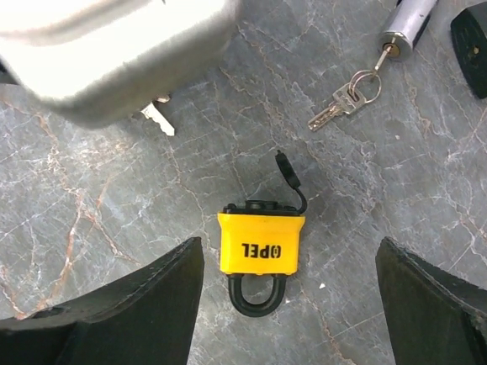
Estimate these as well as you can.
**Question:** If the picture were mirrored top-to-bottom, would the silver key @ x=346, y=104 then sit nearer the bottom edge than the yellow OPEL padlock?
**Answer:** yes

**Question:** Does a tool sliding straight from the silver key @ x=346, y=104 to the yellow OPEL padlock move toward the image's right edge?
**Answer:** no

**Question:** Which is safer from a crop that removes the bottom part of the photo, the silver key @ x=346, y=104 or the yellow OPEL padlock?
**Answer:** the silver key

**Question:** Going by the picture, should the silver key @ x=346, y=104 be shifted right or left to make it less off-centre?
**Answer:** left

